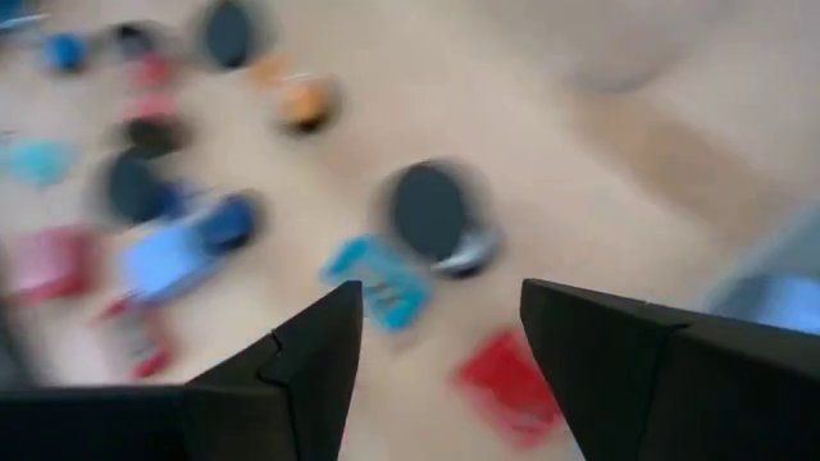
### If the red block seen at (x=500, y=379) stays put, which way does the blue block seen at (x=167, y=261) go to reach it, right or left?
right

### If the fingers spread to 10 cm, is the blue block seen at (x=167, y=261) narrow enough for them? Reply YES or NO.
YES

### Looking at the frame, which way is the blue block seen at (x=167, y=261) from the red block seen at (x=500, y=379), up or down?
up

